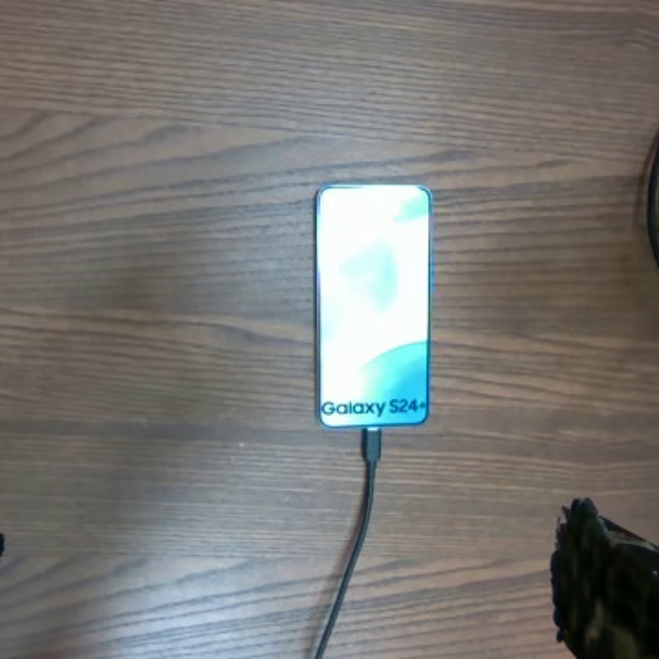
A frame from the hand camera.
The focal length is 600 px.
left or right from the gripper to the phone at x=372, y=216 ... right
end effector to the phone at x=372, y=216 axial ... 0.307 m
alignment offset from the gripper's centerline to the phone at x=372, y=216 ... 0.058 m to the right / 0.031 m down
